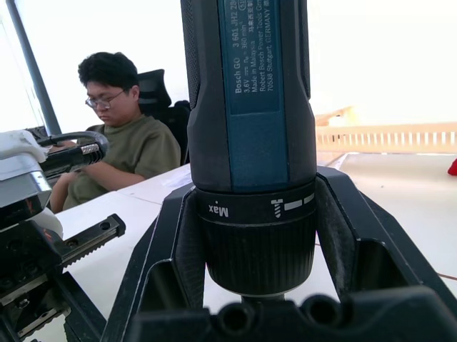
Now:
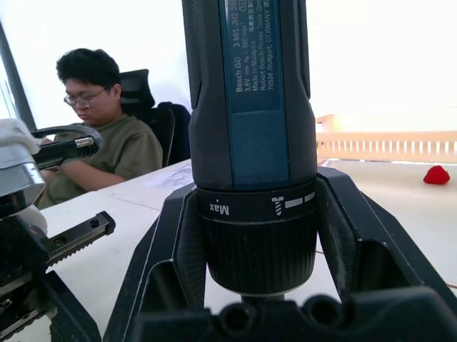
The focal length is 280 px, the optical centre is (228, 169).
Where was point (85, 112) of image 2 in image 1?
[105, 114]
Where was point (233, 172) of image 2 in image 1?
moved
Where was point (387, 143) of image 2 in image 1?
[406, 135]
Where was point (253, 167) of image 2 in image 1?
moved
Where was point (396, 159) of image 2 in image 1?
[419, 152]
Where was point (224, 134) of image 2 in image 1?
moved
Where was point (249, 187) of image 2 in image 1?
moved
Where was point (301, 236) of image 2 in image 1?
on the gripper
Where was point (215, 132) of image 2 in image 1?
moved
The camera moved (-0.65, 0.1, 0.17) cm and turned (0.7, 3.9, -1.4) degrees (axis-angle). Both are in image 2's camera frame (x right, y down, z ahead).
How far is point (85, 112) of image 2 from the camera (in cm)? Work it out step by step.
In image 1: (105, 114)
Lens distortion: small
Corrected for the turn = (105, 114) rotated by (-0.7, -3.9, 1.4) degrees = (83, 112)
Disparity in x = 83 - 85 = -2 px, too small to triangulate
Estimated depth ≈ 97.4 cm
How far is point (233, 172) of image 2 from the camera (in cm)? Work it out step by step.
In image 1: it moved, so can't triangulate
Estimated depth ≈ 7.4 cm
